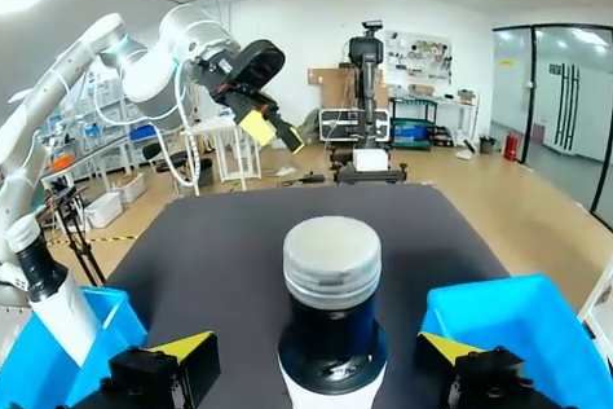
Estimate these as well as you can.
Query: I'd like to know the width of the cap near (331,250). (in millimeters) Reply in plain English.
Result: I'd estimate 38mm.
